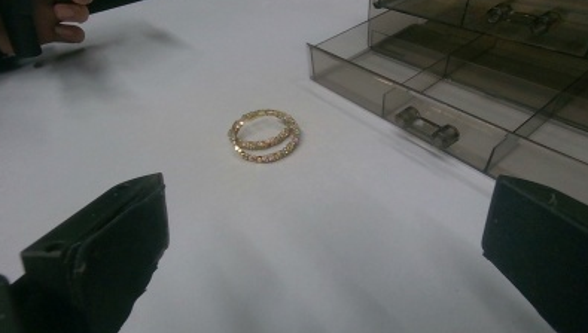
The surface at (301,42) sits thirty-two centimetres from the camera.
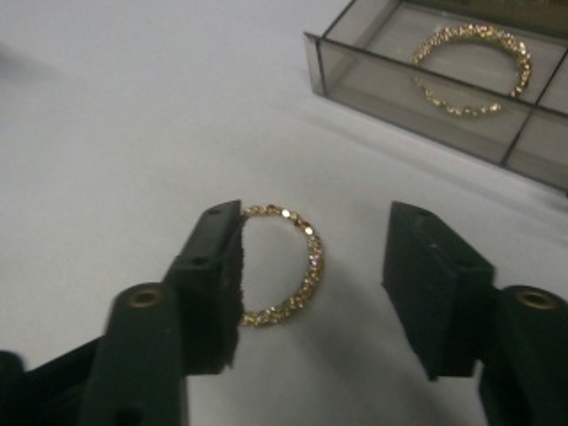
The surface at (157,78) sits nineteen centimetres from the camera.
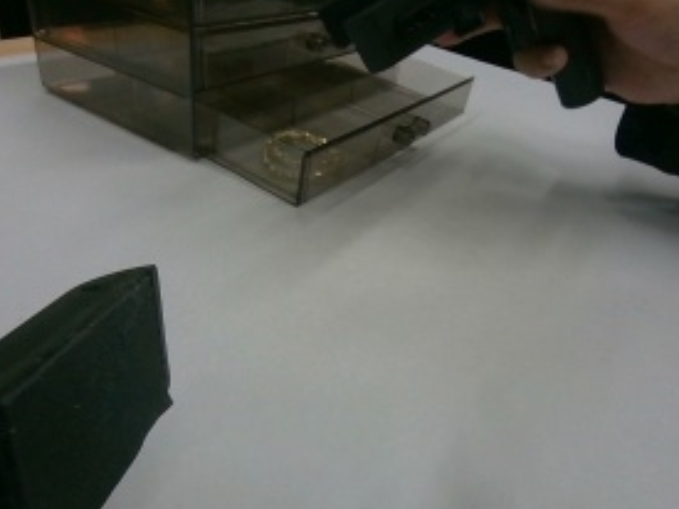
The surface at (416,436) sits eighteen centimetres from the camera.
